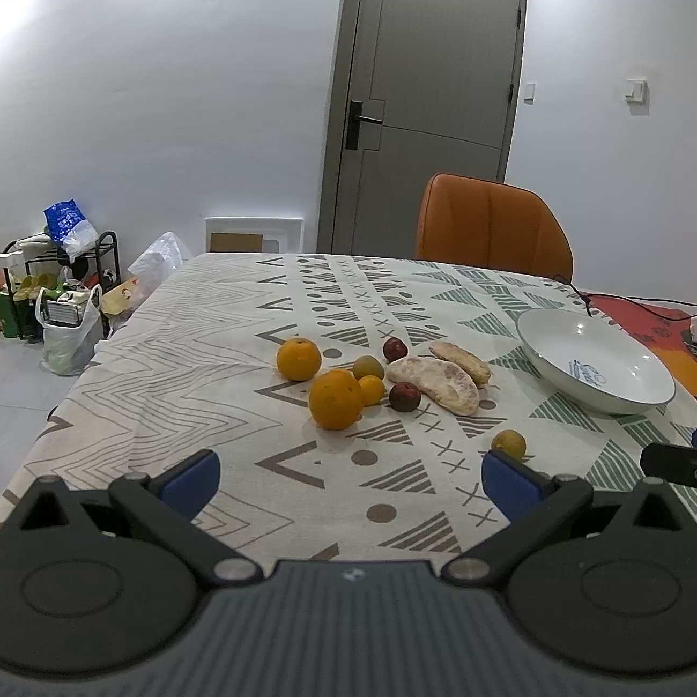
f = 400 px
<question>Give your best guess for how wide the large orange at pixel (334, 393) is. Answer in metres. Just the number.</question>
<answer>0.038</answer>
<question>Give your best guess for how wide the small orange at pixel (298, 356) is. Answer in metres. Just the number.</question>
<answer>0.037</answer>
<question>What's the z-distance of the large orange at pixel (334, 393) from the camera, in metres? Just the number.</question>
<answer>0.278</answer>
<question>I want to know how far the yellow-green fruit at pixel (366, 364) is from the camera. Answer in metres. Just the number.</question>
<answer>0.338</answer>
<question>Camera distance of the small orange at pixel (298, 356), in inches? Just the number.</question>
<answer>12.9</answer>
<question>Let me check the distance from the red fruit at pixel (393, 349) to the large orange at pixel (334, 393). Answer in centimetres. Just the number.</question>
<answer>11.4</answer>
